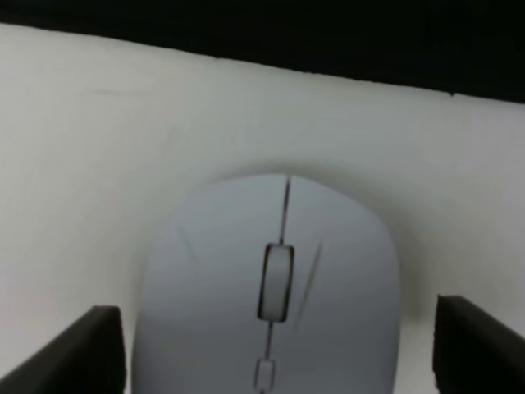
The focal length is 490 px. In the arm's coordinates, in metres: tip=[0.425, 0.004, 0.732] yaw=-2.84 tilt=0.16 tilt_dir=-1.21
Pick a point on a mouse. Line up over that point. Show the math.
Mouse: at (274, 288)
Going straight down, the gripper lands at: (280, 327)
Error right in the picture ≈ -0.002 m
Error up in the picture ≈ 0.012 m
Picture right, in the arm's axes = (cos(yaw), sin(yaw)) = (cos(-2.84), sin(-2.84)) = (-0.955, -0.297)
Picture up, in the arm's axes = (-sin(yaw), cos(yaw)) = (0.297, -0.955)
Move = error right * picture right + error up * picture up = -0.002 * (-0.955, -0.297) + 0.012 * (0.297, -0.955) = (0.005, -0.011) m
New position = tip + move = (0.425, 0.004) + (0.005, -0.011) = (0.430, -0.007) m
Distance to move = sqrt(0.005^2 + (-0.011)^2) = 0.012 m
Lined up before moving (within 0.02 m)? 0.012 < 0.02, so yes
